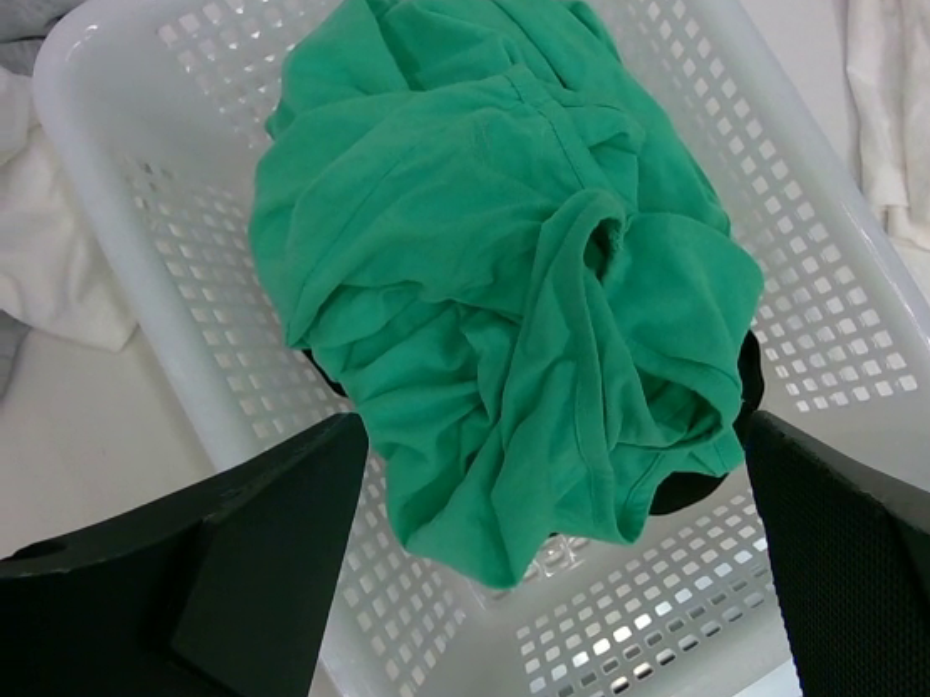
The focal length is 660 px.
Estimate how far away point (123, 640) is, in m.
0.069
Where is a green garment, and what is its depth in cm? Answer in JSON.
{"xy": [490, 233], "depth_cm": 21.6}
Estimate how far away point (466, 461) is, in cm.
24.0
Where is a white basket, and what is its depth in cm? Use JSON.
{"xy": [620, 644], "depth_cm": 27.0}
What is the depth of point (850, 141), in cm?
37.5
